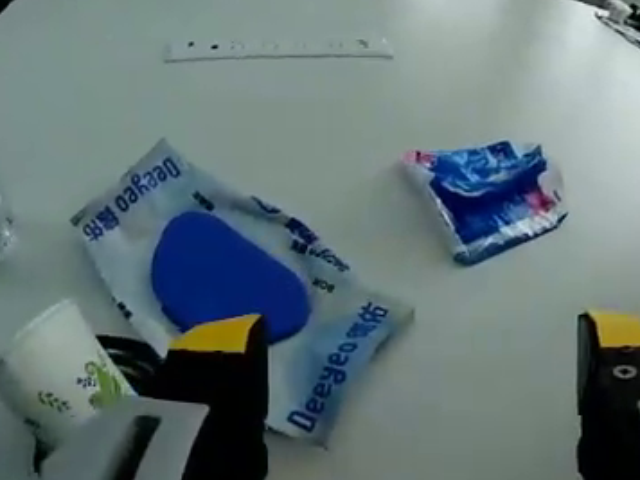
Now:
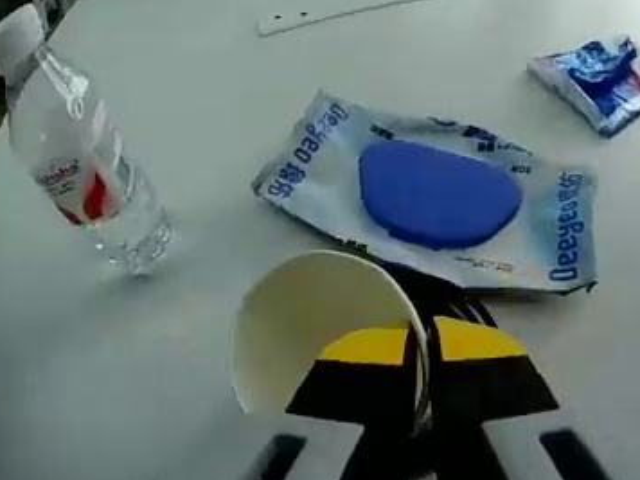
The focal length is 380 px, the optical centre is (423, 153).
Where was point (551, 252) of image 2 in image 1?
[304, 391]
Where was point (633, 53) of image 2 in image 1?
[542, 165]
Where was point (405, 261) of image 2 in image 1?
[157, 345]
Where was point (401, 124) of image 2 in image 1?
[223, 198]
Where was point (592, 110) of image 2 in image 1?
[448, 231]
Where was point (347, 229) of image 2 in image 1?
[125, 291]
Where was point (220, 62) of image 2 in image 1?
[120, 77]
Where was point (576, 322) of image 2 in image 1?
[320, 468]
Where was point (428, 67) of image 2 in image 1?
[295, 136]
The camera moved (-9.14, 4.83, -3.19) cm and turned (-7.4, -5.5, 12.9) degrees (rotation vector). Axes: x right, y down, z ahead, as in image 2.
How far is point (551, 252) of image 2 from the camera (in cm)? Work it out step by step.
Match in image 1: (304, 391)
Lens distortion: too large to triangulate
Depth ≈ 20.6 cm
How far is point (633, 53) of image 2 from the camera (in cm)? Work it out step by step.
Match in image 1: (542, 165)
Lens distortion: too large to triangulate
Depth ≈ 35.0 cm
